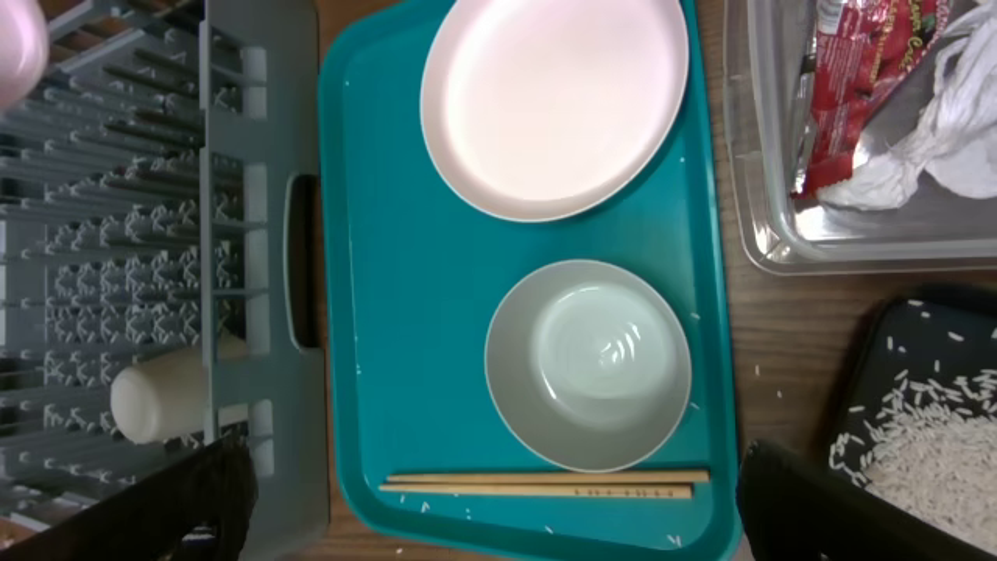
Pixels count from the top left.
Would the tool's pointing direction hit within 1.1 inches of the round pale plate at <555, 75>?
Nope
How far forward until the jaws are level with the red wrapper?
8.0 inches
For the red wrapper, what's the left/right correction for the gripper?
Right: 7.4 inches
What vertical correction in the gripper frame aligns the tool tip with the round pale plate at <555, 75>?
Up: 2.1 inches
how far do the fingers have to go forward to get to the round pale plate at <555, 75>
11.8 inches
